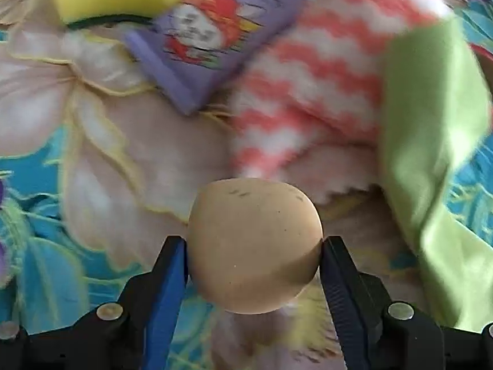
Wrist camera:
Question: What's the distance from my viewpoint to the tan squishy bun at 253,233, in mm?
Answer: 111 mm

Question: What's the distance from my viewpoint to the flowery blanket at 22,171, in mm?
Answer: 166 mm

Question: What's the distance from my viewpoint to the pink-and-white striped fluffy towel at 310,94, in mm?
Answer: 132 mm

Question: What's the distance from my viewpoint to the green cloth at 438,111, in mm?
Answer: 108 mm

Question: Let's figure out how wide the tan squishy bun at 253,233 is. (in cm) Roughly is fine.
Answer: 4 cm

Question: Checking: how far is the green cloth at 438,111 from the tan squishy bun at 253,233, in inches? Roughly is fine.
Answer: 3 in

